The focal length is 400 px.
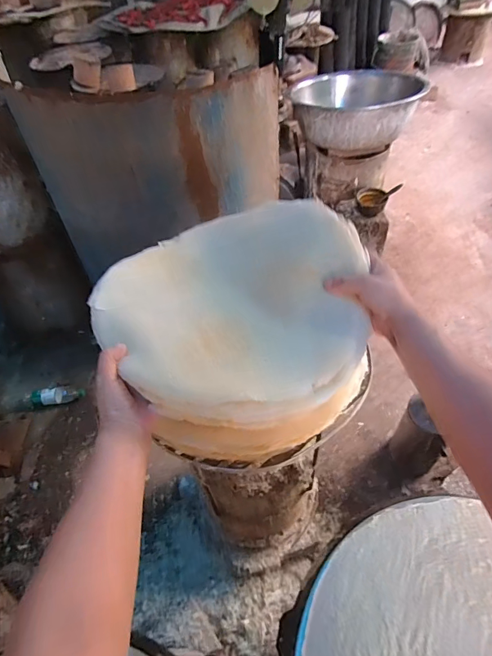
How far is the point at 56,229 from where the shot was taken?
5.012 ft

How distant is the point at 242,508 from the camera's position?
868 mm

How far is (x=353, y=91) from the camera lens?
182.9 centimetres

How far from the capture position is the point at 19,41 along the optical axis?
85.65 inches

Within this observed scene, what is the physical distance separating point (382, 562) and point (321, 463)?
950 millimetres

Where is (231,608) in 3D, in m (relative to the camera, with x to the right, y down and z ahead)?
(-0.039, 0.730, 1.032)

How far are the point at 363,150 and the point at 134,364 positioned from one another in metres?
1.568

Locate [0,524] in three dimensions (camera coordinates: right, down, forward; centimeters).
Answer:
(-81.6, 65.3, 131.7)

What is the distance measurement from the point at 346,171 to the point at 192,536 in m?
1.556

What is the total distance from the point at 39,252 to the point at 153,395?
4.529ft

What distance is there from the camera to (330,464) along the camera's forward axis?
4.525ft

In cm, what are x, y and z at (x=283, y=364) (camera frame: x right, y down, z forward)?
(4.3, 4.2, 45.7)

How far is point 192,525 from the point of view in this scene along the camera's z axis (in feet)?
3.989

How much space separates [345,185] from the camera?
1.743 meters

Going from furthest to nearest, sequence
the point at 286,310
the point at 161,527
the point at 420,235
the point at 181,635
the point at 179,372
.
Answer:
1. the point at 420,235
2. the point at 161,527
3. the point at 181,635
4. the point at 286,310
5. the point at 179,372

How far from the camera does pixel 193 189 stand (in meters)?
1.208

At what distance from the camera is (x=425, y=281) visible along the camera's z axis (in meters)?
1.939

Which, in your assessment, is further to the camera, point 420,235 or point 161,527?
point 420,235

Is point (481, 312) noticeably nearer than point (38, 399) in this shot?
No

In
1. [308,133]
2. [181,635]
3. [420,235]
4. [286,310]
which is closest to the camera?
[286,310]

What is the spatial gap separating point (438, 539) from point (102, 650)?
375 millimetres

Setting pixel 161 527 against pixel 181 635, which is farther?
pixel 161 527

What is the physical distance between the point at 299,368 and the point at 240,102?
0.982m
